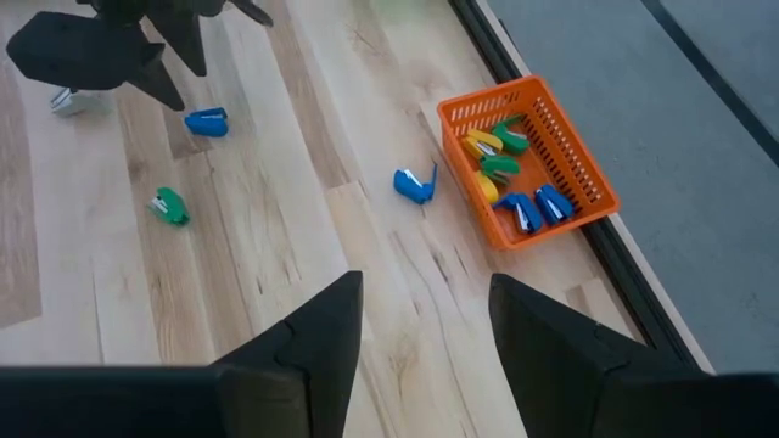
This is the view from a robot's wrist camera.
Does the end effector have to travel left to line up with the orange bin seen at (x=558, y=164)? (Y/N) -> N.
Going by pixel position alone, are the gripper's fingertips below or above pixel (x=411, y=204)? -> Below.
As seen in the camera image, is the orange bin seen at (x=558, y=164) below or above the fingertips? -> Above.
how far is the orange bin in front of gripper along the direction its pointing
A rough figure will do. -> 290 millimetres.
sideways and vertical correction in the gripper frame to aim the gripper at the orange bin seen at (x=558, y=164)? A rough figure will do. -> 155 millimetres to the right and 30 millimetres down.
